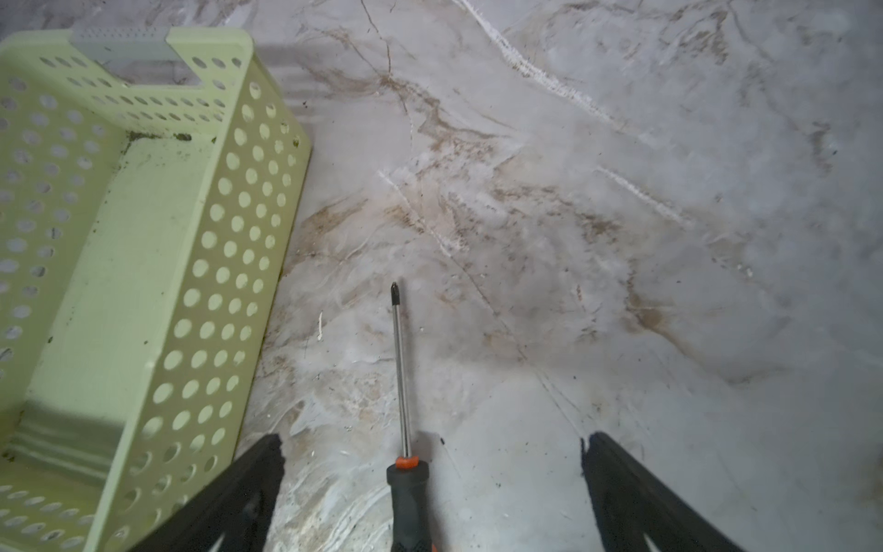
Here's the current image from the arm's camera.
- how far forward along the gripper's axis is the screwdriver near <405, 497> relative to the finger tips
- About 3.9 cm
- how far do I still have to push forward to be even with the bin near <214, 286>
- About 8.9 cm
- How far up or down in the gripper frame must the TCP shift to be aligned with the screwdriver near <405, 497>?
- 9.2 cm down
